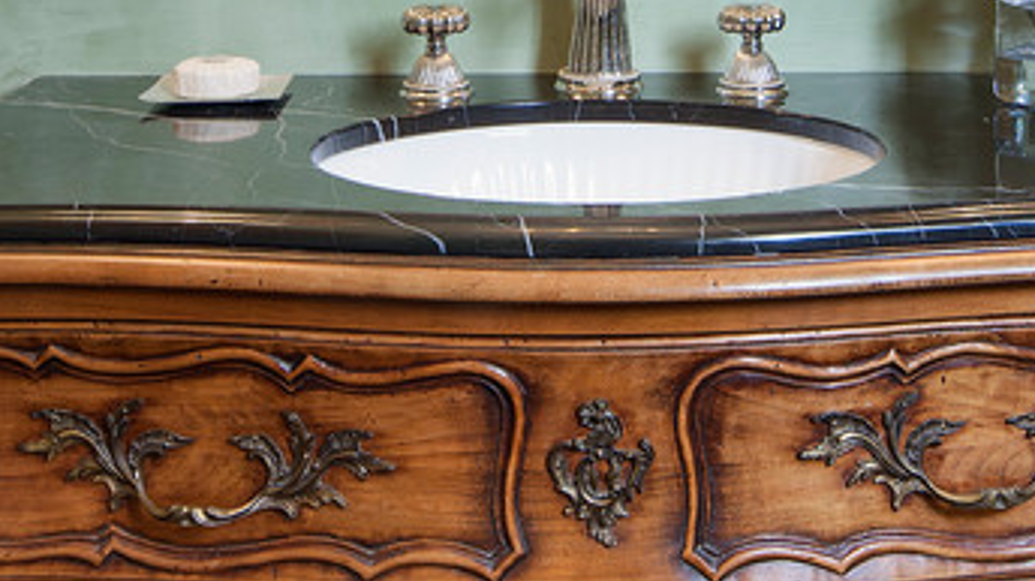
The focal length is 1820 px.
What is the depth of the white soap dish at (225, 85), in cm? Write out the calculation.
Edges: (143, 90), (290, 90)
Physical span ≈ 14.0 cm
Apparent span = 290 − 143 = 147 px
Depth = focal length × physical span ÷ apparent span = 1820 × 14.0 ÷ 147 = 173.3 cm
